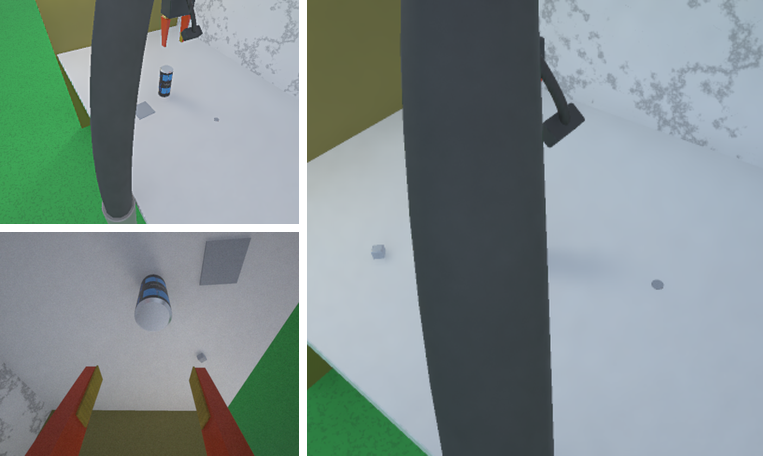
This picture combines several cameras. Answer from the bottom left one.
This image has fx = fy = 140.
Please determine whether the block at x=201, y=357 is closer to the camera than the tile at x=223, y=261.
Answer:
No.
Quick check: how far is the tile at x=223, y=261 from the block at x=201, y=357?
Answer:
Just about 24 centimeters.
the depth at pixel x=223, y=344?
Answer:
Its depth is about 39 centimeters.
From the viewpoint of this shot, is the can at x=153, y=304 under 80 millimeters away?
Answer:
No.
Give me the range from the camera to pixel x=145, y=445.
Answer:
54 centimeters from the camera.
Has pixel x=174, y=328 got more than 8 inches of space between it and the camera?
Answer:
Yes.
